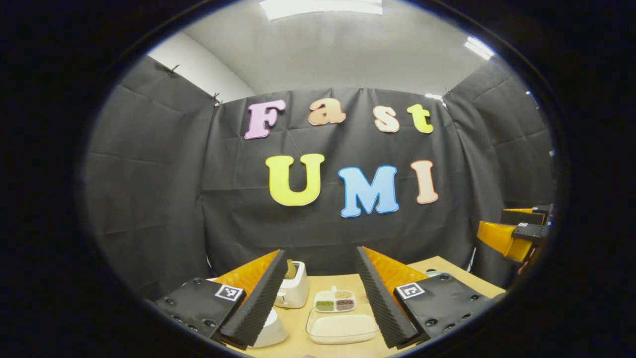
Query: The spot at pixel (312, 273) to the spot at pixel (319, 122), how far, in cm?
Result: I get 113.7 centimetres.
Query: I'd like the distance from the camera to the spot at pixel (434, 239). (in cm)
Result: Close to 83.5 centimetres.
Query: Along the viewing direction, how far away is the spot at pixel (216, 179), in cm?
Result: That's 94.7 centimetres.
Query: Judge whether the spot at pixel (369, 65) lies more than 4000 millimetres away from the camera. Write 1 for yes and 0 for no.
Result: 0
